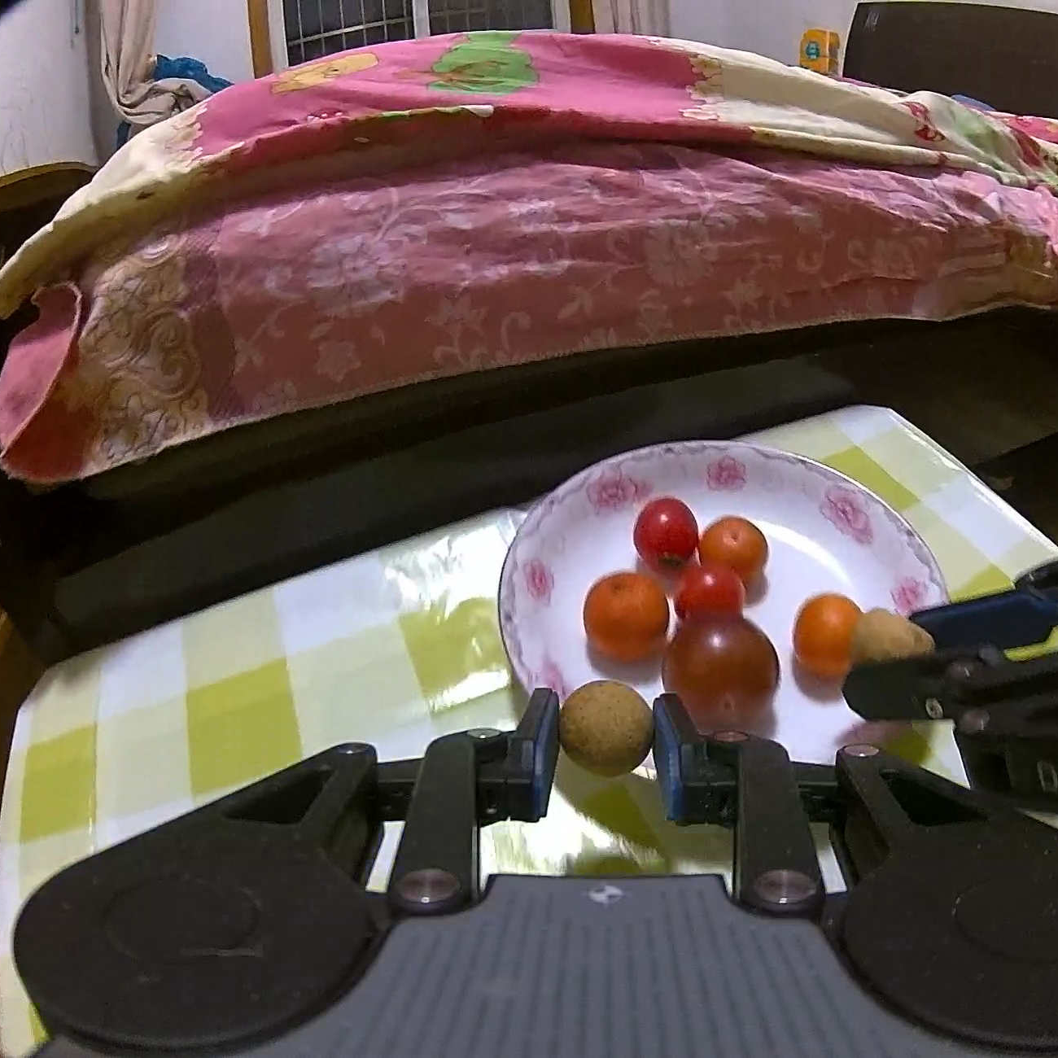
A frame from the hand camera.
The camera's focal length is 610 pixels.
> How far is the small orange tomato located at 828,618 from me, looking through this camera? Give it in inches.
8.6 inches
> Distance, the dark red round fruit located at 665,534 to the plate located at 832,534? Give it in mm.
85 millimeters
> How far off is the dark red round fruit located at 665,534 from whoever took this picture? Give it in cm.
26.0 centimeters
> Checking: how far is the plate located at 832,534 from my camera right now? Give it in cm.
27.5 centimeters
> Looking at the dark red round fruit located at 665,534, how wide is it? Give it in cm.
2.8 centimeters
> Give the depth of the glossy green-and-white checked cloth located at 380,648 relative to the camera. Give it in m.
0.252 meters
